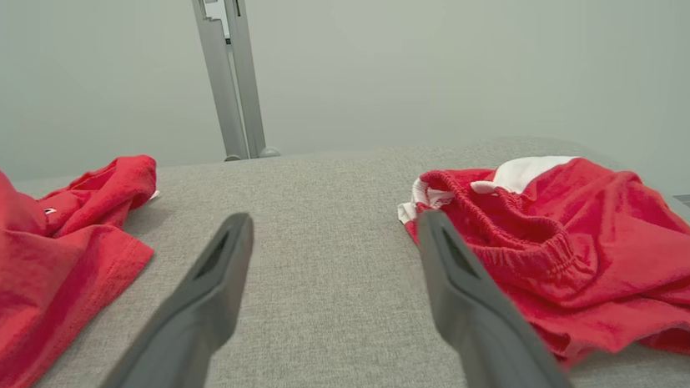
the surface at (676, 2) camera depth: 67.8 cm
the surface at (659, 36) depth estimate: 70.5 cm
d(the surface at (632, 128), the surface at (319, 118)): 58.8 cm
farthest of the surface at (119, 320) and the surface at (319, 118): the surface at (319, 118)
estimated 3D distance, the surface at (119, 320) to the surface at (659, 36): 88.2 cm
Euclidean distance the surface at (676, 2) to the surface at (67, 48): 98.3 cm
the surface at (560, 220) depth from viewpoint: 26.9 cm
measured depth of the surface at (632, 128): 79.0 cm
